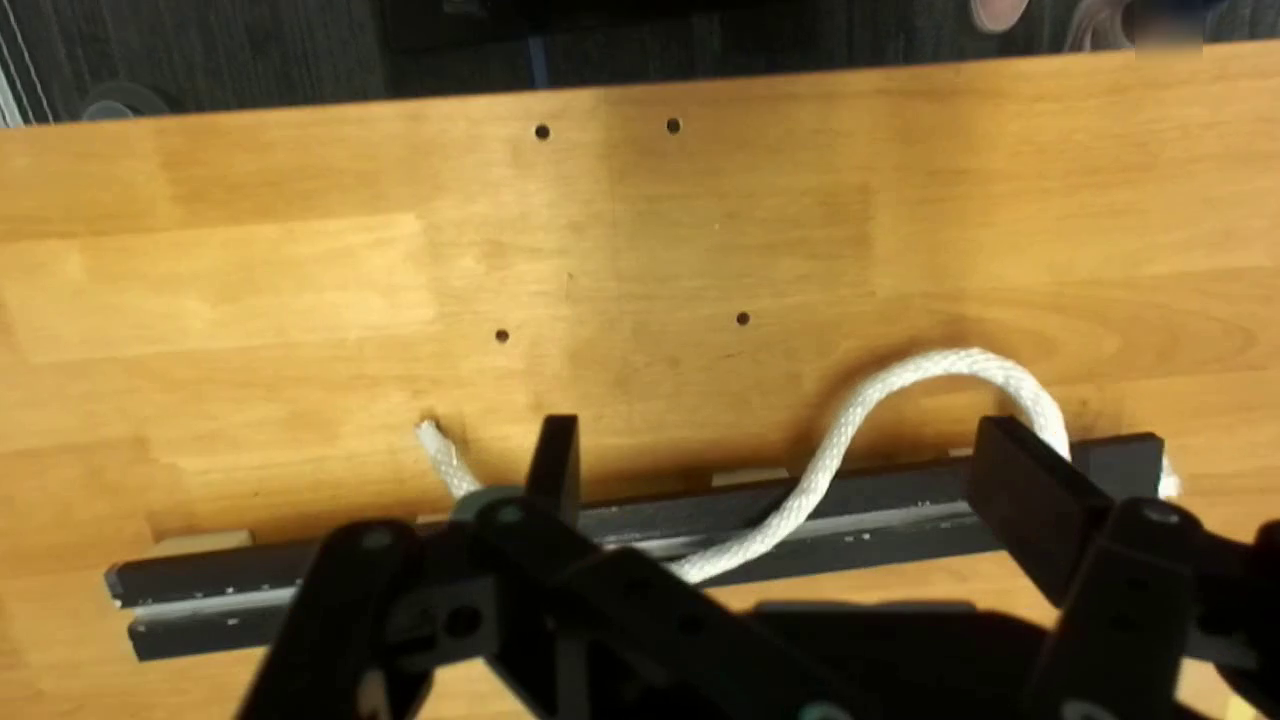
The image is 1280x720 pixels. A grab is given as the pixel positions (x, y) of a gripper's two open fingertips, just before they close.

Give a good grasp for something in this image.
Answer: [[214, 520], [276, 630]]

